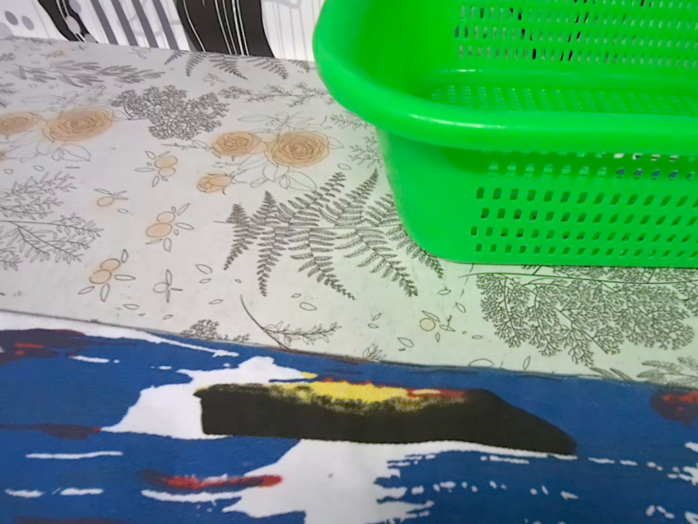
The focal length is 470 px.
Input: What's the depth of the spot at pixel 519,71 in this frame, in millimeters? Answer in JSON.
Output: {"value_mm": 362}
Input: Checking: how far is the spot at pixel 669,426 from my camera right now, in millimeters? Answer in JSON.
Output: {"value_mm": 167}
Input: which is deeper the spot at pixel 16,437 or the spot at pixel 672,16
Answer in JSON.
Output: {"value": "spot at pixel 672,16"}
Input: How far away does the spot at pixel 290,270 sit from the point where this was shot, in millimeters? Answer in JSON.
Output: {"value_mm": 255}
